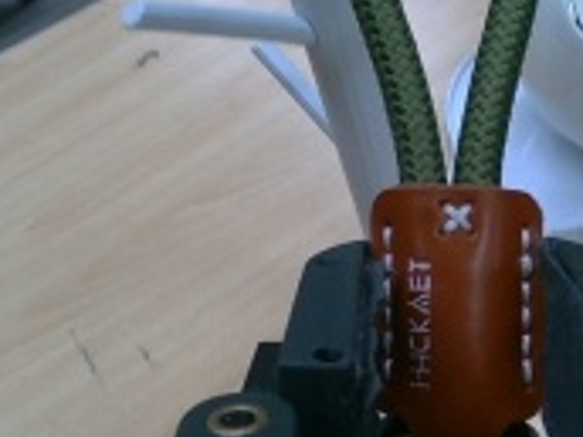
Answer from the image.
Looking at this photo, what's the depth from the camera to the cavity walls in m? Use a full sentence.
I can't spot any cavity walls.
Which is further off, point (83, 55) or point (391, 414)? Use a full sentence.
Of point (83, 55) and point (391, 414), the one sitting further away is point (83, 55).
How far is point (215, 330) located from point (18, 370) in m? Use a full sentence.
From point (215, 330) to point (18, 370) it is 0.09 m.
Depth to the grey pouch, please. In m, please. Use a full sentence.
The camera can't see the grey pouch from here.
